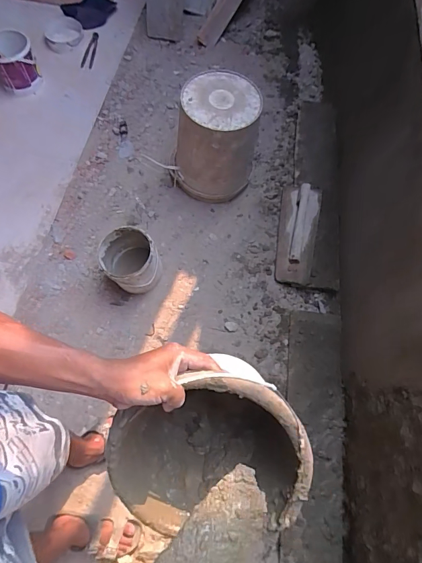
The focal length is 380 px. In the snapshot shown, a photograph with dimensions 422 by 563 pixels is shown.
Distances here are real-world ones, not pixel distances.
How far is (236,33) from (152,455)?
67.52 inches

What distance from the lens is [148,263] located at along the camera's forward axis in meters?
1.15

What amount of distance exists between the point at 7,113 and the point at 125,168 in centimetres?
58.0

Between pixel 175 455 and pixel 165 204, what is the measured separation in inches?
39.79

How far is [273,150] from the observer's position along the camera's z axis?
5.074 feet

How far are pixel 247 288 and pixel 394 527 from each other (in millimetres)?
761

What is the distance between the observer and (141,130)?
151.9cm

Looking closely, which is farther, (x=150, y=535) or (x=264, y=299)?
(x=264, y=299)

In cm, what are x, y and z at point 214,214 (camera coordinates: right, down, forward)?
(1.1, -24.7, 140.4)

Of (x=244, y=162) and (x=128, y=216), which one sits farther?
(x=128, y=216)

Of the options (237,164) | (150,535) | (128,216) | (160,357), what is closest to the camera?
(160,357)

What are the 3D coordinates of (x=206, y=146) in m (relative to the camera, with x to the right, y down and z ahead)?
(-0.014, -0.424, 1.190)

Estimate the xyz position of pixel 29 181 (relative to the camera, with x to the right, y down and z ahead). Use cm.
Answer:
(-73.3, -40.7, 153.9)

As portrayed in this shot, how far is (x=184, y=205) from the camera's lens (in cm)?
140.5

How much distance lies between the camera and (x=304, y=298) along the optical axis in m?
1.33

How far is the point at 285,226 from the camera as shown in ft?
4.52

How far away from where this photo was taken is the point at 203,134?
3.832 feet

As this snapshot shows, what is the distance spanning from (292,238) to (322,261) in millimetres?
172

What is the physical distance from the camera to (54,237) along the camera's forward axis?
1386mm

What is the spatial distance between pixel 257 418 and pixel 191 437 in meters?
0.11

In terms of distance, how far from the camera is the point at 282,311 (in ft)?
4.24

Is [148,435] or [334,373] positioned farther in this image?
[334,373]

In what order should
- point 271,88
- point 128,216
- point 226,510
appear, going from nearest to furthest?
point 226,510, point 128,216, point 271,88
